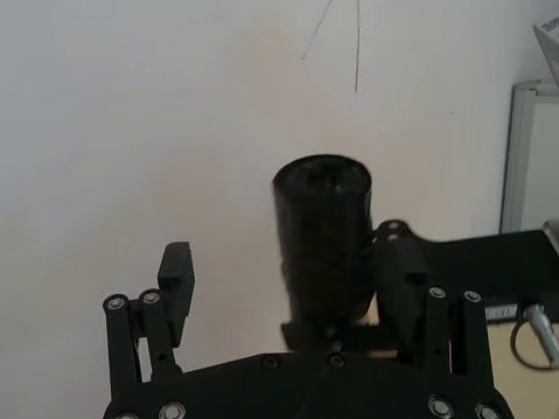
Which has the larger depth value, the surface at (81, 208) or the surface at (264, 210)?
surface at (264, 210)
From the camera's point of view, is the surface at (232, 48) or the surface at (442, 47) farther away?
surface at (442, 47)
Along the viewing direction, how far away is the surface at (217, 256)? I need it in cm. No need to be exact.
37
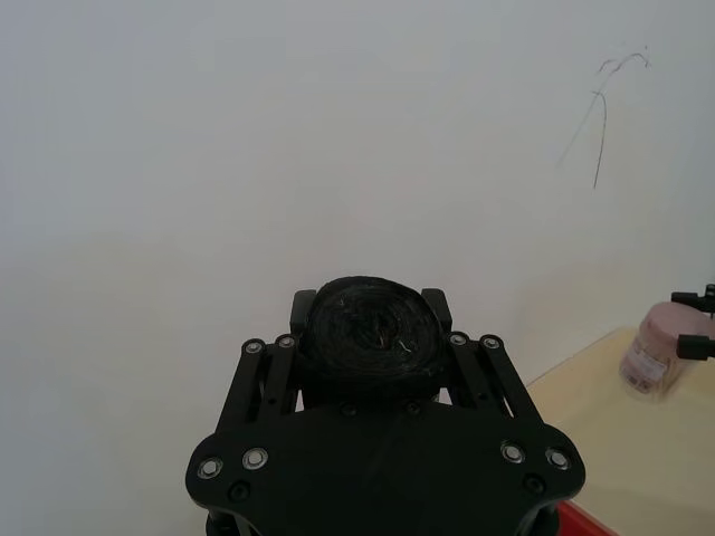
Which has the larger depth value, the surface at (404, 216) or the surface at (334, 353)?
surface at (404, 216)
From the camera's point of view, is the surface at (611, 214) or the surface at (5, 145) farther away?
surface at (611, 214)
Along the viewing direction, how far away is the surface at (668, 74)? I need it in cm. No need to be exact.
53
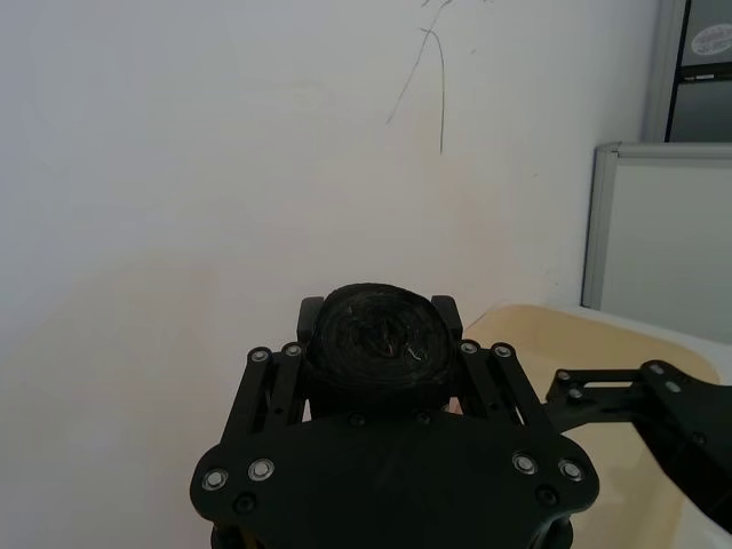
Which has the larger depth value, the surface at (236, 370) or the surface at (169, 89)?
surface at (236, 370)
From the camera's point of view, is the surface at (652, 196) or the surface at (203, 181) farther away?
surface at (652, 196)
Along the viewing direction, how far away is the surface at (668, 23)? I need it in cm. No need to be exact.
86
